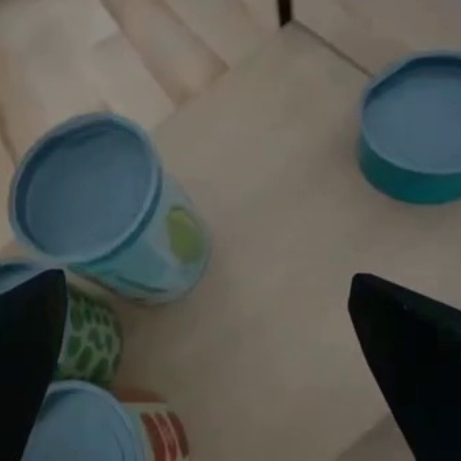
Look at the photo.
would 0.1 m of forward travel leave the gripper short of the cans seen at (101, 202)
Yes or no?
no

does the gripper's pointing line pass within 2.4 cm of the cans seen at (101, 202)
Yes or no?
no

